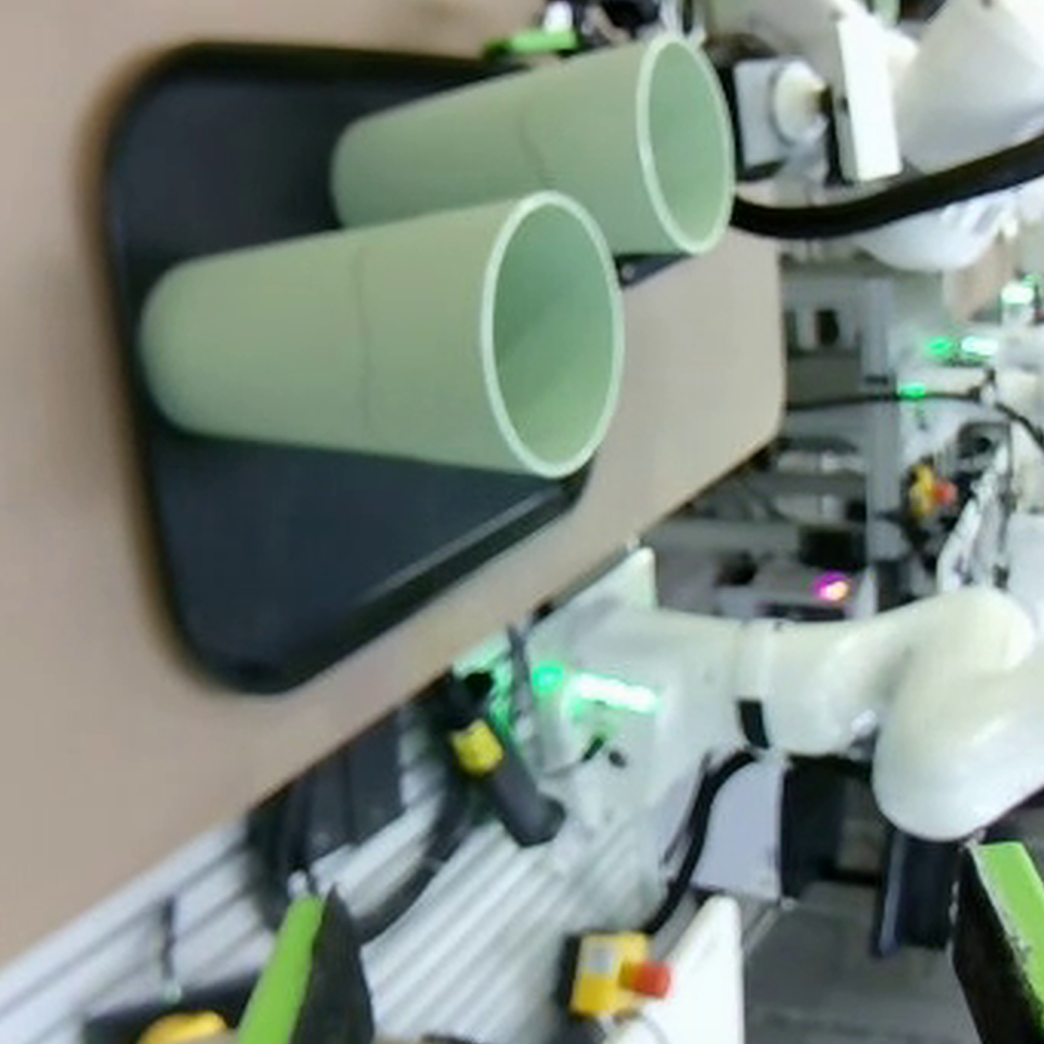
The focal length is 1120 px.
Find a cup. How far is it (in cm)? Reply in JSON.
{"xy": [454, 335], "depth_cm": 30.6}
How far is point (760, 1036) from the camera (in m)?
3.64
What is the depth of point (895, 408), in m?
2.12
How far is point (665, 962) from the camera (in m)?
1.07
